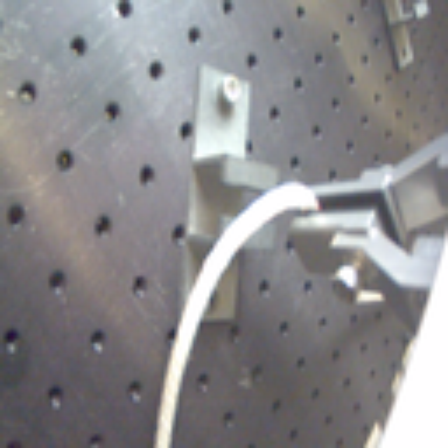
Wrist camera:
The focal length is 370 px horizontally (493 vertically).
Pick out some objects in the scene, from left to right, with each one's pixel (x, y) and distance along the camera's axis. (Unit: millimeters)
gray plastic bracket: [222, 180]; 135 mm
metal bolt: [232, 89]; 161 mm
gray plastic bracket: [397, 15]; 248 mm

